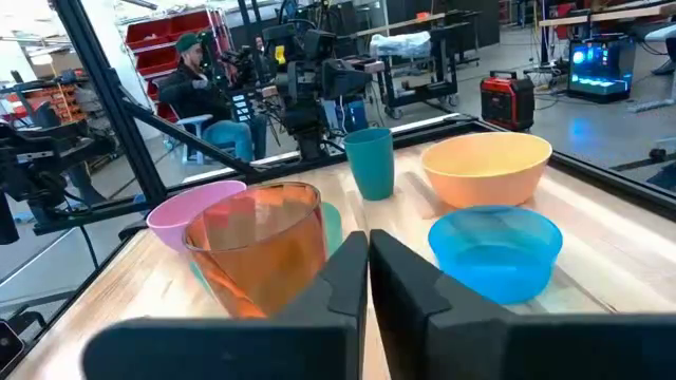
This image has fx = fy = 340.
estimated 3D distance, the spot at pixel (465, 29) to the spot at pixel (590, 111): 1.65 m
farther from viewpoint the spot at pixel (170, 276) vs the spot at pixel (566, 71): the spot at pixel (566, 71)
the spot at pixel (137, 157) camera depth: 0.70 m
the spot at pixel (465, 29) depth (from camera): 3.61 m
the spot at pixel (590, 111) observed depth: 2.52 m
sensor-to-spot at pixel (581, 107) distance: 2.64 m
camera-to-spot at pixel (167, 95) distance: 2.33 m
